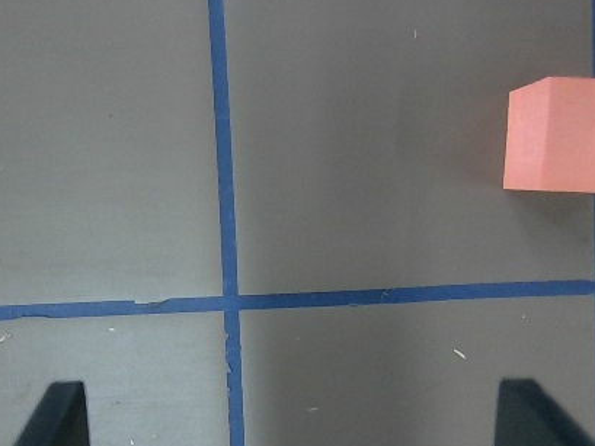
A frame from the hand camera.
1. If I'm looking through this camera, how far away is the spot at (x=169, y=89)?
0.436 m from the camera.
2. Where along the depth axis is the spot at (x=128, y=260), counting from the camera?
Looks like 0.441 m.
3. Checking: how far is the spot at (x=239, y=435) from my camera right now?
0.452 m.
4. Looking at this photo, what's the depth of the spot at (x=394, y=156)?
Somewhere near 0.446 m.
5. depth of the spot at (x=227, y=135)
0.439 m or so.
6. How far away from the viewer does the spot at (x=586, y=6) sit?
It's roughly 0.446 m from the lens.
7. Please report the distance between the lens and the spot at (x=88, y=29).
Close to 0.431 m.
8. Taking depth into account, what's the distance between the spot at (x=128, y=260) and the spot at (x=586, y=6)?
About 0.334 m.
